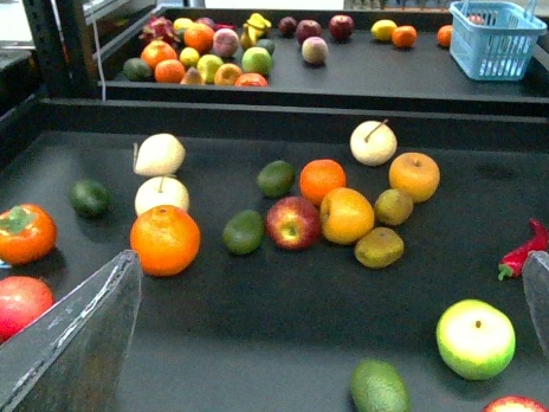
(1) If you read the image row by row starting at the top edge, which of the lemon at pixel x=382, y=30 or the orange at pixel x=346, y=211 comes up first?
Solution: The lemon
(2) Is it accurate to tell a viewer of this photo that the lemon sits on the left side of the grey basket handle?
Solution: Yes
(3) To reach the grey basket handle starting at the lemon, which would be the wrong way to move in the image, left or right?
Solution: Left
(4) Mirror this picture across its vertical midline: is the turquoise basket at pixel x=491, y=50 now right or left of centre?
Solution: Left
